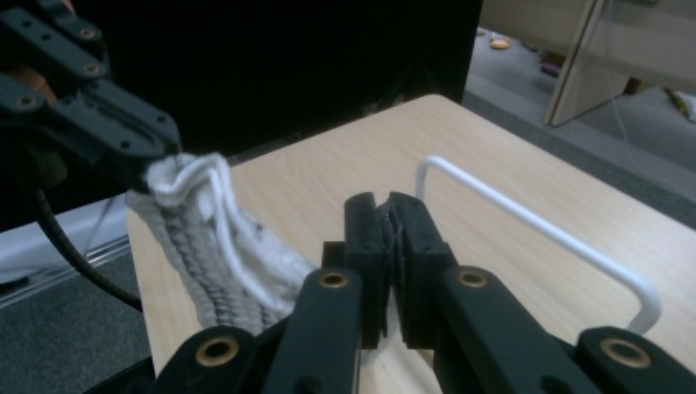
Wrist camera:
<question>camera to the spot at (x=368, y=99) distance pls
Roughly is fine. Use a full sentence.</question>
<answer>In this image, the depth of the spot at (x=368, y=99) is roughly 5 feet.</answer>
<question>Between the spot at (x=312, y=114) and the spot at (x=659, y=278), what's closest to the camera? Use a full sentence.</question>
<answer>When the spot at (x=312, y=114) and the spot at (x=659, y=278) are compared by distance to the camera, the closer is the spot at (x=659, y=278).</answer>
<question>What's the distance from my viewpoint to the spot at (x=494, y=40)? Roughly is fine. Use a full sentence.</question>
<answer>From the lens, the spot at (x=494, y=40) is about 8 feet away.</answer>
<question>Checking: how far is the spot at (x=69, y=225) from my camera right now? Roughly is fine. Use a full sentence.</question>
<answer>The distance between the lens and the spot at (x=69, y=225) is 4 feet.</answer>
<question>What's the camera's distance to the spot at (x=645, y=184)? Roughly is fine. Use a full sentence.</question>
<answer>The distance from the camera to the spot at (x=645, y=184) comes out to 5 feet.</answer>
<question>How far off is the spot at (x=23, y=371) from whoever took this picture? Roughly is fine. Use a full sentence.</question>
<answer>Looking through the camera, the spot at (x=23, y=371) is about 3 feet away.</answer>
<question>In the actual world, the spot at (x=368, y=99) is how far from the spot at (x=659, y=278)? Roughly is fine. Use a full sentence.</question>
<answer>The distance separating the spot at (x=368, y=99) and the spot at (x=659, y=278) is roughly 4 feet.</answer>
